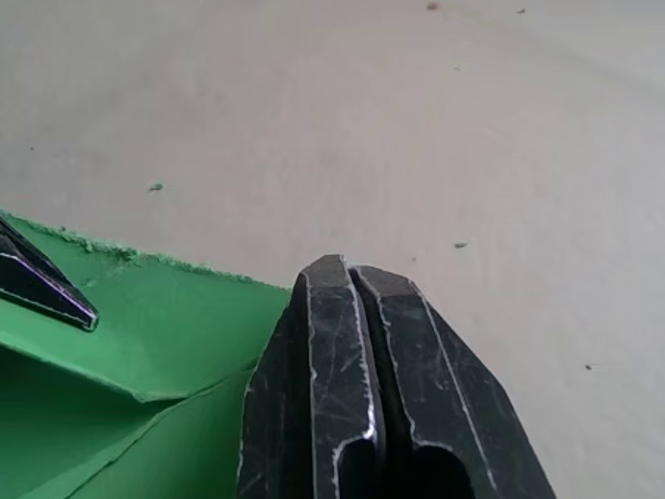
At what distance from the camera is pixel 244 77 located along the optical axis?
0.511 feet

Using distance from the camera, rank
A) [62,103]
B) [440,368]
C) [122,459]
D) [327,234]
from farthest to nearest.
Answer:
[62,103], [327,234], [122,459], [440,368]

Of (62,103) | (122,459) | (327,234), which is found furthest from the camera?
(62,103)

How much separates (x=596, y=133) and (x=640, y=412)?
2.60 inches

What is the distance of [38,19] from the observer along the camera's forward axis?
177 millimetres

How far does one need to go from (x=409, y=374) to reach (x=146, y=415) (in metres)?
0.055

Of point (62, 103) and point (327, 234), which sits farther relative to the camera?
point (62, 103)

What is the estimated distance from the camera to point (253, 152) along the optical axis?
5.50 inches

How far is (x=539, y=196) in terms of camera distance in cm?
12.6

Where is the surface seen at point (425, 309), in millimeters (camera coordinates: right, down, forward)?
(13, 8, 79)

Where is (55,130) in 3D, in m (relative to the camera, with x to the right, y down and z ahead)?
(-0.075, -0.032, 0.150)

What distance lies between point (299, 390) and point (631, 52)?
13.3cm

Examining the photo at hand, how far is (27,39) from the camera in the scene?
0.173 meters

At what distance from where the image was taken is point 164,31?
0.169 meters

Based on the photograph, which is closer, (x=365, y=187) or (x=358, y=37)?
(x=365, y=187)

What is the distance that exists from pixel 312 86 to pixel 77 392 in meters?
0.094

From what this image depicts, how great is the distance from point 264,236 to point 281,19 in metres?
0.080

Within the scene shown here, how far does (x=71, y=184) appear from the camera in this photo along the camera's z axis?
138 mm

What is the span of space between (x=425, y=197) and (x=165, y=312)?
0.199 ft

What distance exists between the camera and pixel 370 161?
0.446 feet

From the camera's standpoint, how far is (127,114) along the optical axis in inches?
5.94

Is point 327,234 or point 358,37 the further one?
point 358,37

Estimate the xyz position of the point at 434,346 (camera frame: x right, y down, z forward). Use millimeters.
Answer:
(12, 12, 72)
